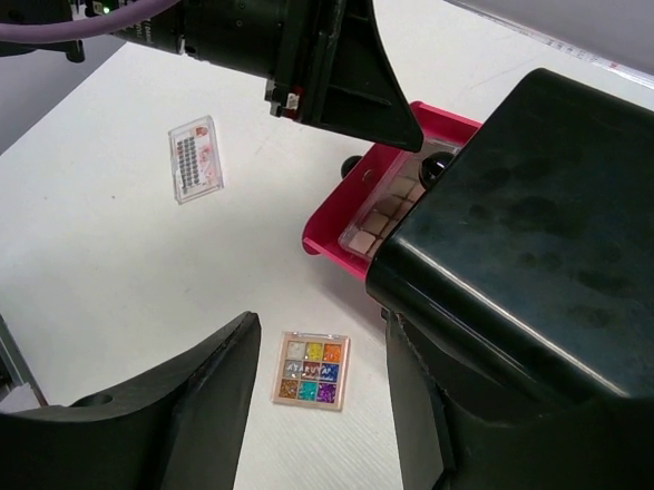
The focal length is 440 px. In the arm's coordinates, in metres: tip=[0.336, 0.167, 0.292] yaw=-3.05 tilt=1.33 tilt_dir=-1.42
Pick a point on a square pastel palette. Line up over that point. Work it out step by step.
Square pastel palette: at (310, 381)
Spot straight below the gripper: (407, 416)
Offset right in the picture: about -0.091 m
Offset up in the picture: about 0.034 m
Picture right, in the arm's axes = (cos(yaw), sin(yaw)) = (cos(-3.05), sin(-3.05)) = (-0.996, -0.091)
Picture up, in the arm's axes = (-sin(yaw), cos(yaw)) = (0.091, -0.996)
Move = offset right * picture right + offset up * picture up = -0.091 * (-0.996, -0.091) + 0.034 * (0.091, -0.996) = (0.094, -0.026) m
Goal = tip + move = (0.336, 0.167) + (0.094, -0.026) = (0.430, 0.141) m
Length of the move = sqrt(0.094^2 + (-0.026)^2) = 0.098 m
Lined up already (within 0.02 m)? 0.098 >= 0.02, so no
